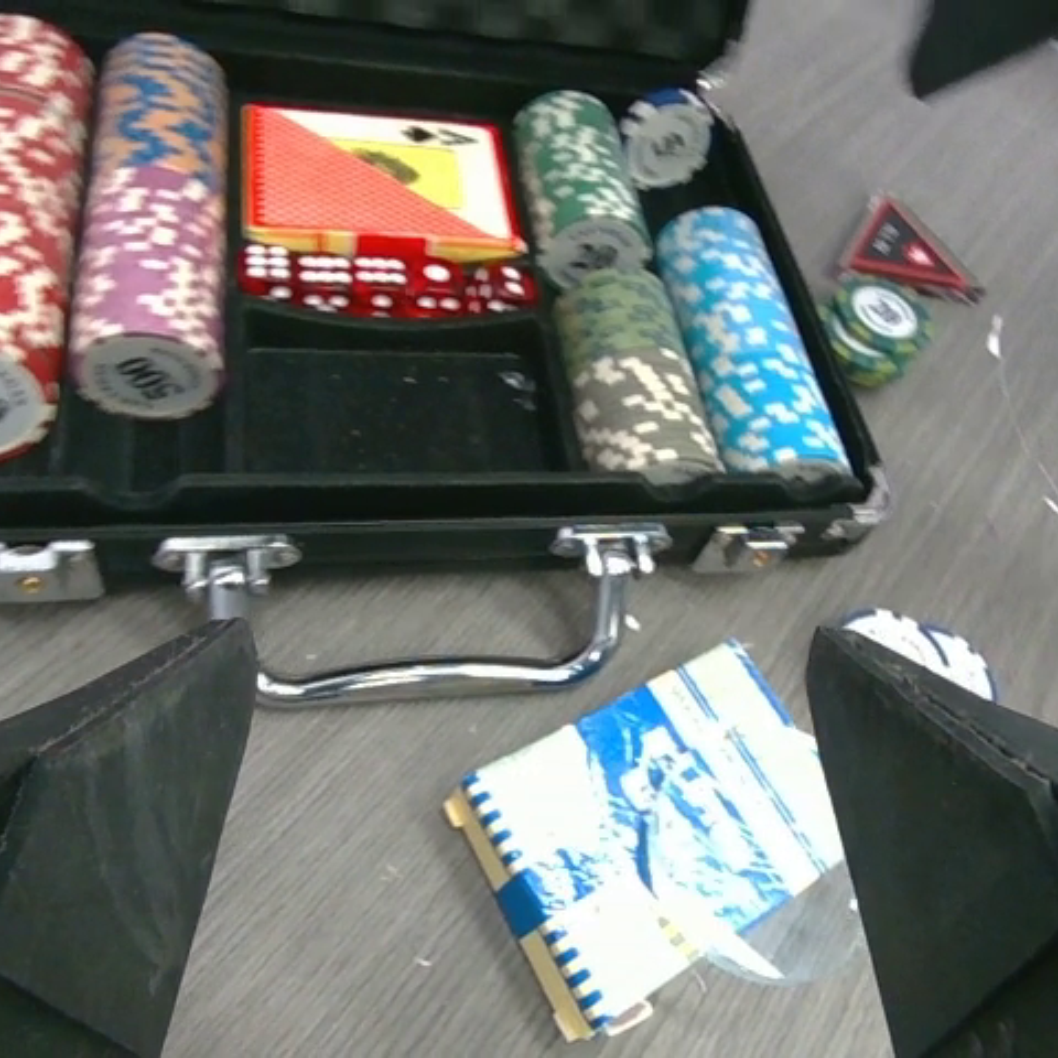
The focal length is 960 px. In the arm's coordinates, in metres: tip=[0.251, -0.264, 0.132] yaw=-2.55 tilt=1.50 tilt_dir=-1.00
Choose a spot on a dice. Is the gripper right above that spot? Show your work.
Dice: at (503, 292)
Spot straight below the gripper: (438, 865)
Error right in the image ≈ 0.007 m
Error up in the image ≈ 0.179 m
Image right, in the arm's axes = (cos(yaw), sin(yaw)) = (cos(-2.55), sin(-2.55)) = (-0.830, -0.558)
Image up, in the arm's axes = (-sin(yaw), cos(yaw)) = (0.558, -0.830)
Move = error right * image right + error up * image up = 0.007 * (-0.830, -0.558) + 0.179 * (0.558, -0.830) = (0.094, -0.152) m
New position = tip + move = (0.251, -0.264) + (0.094, -0.152) = (0.345, -0.416) m
Distance to move = sqrt(0.094^2 + (-0.152)^2) = 0.179 m
Lined up (within 0.02 m)? 0.179 >= 0.02, so no
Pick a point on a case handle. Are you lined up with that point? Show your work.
Case handle: at (225, 563)
Spot straight below the gripper: (438, 865)
Error right in the image ≈ -0.061 m
Error up in the image ≈ 0.062 m
Image right, in the arm's axes = (cos(yaw), sin(yaw)) = (cos(-2.55), sin(-2.55)) = (-0.830, -0.558)
Image up, in the arm's axes = (-sin(yaw), cos(yaw)) = (0.558, -0.830)
Move = error right * image right + error up * image up = -0.061 * (-0.830, -0.558) + 0.062 * (0.558, -0.830) = (0.085, -0.017) m
New position = tip + move = (0.251, -0.264) + (0.085, -0.017) = (0.336, -0.281) m
Distance to move = sqrt(0.085^2 + (-0.017)^2) = 0.087 m
Lined up (within 0.02 m)? 0.087 >= 0.02, so no
